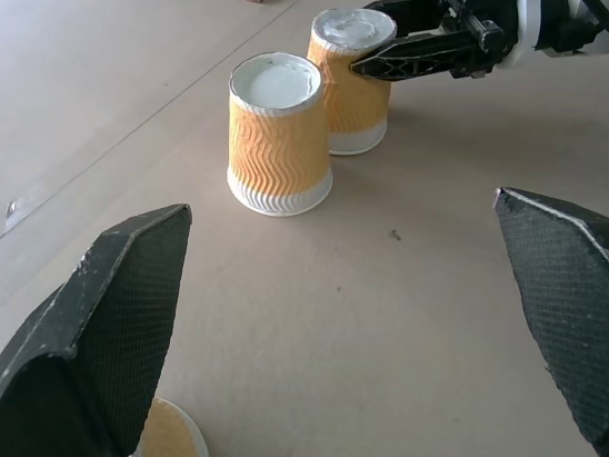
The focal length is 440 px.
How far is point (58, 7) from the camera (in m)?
0.469
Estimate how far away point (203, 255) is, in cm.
27.5
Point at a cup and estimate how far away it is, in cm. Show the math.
Pixel: (279, 176)
Edge pixels: (266, 53), (283, 216)
Span in pixels = √((283 - 266)² + (216 - 53)²) = 164 px
Actual span ≈ 10.4 cm
Distance = focal length × actual span / span in pixels = 440 × 10.4 / 164 = 27.9 cm
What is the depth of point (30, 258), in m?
0.272
